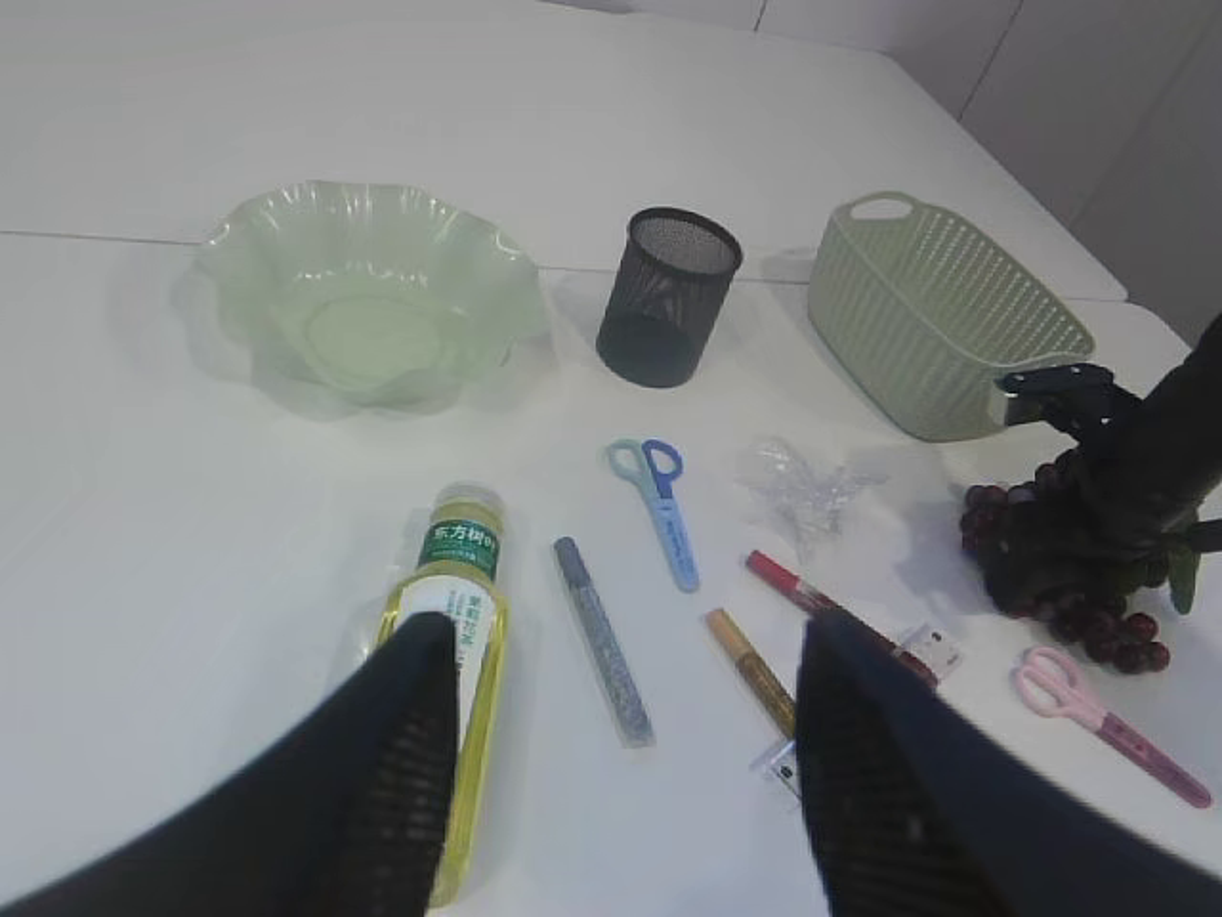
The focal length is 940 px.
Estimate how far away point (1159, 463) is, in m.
0.49
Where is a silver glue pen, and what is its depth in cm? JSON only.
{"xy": [600, 639], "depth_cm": 50.8}
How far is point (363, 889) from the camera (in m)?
0.08
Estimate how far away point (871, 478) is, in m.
0.68
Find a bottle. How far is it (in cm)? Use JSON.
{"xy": [451, 581], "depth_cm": 44.9}
